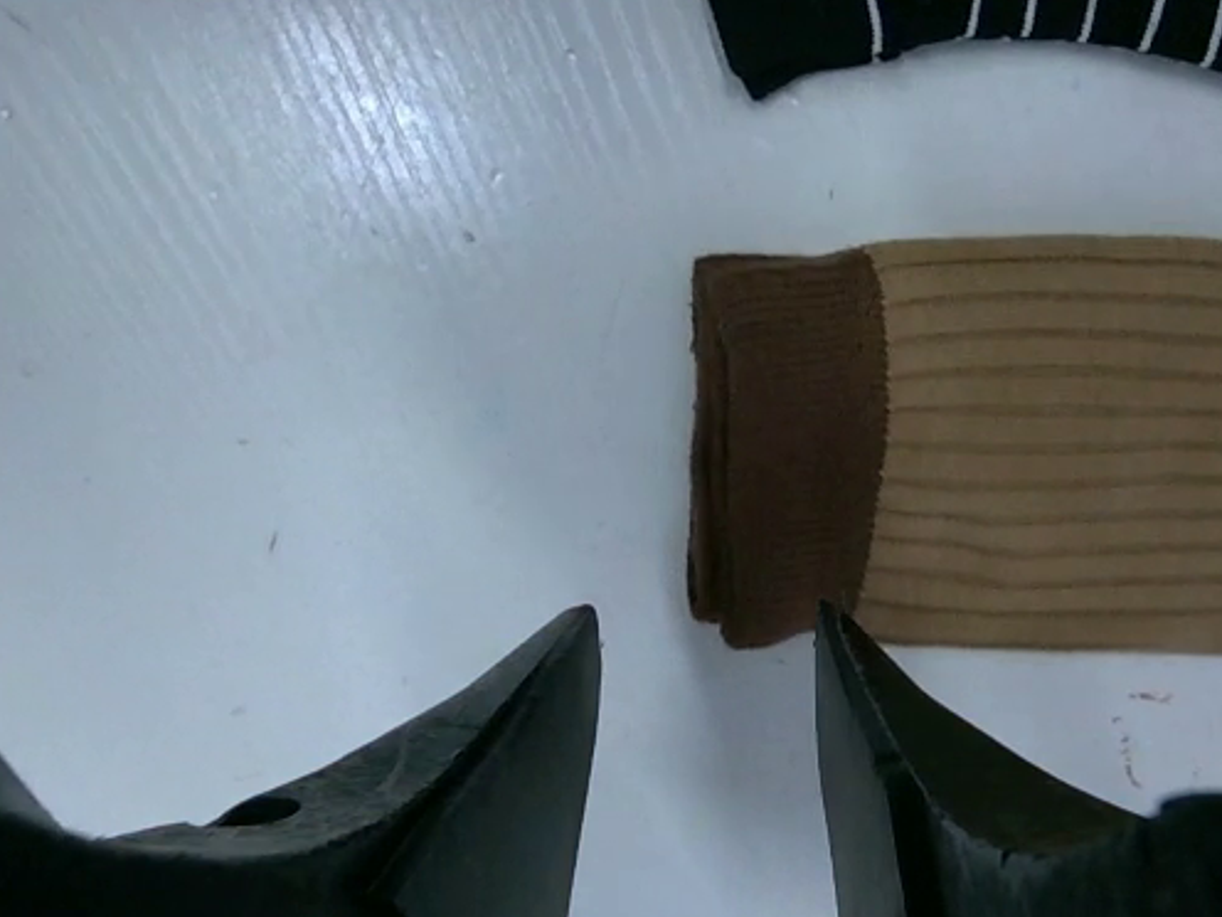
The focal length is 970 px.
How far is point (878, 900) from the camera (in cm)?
8.2
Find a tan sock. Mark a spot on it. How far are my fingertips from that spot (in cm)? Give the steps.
Where the fingertips would meet: pixel (702, 631), depth ≈ 14.9 cm
Tan sock: pixel (1070, 442), depth ≈ 17.4 cm
Forward = object depth − fingertip depth = 17.4 − 14.9 = 2.5 cm
Right of the fingertips ≈ 6.5 cm
Down from the fingertips ≈ -3.1 cm
Distance = √(forward² + right² + down²) = √(2.5² + 6.5² + (-3.1)²) = 7.6 cm
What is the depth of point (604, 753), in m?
0.20
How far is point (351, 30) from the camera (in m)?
0.16
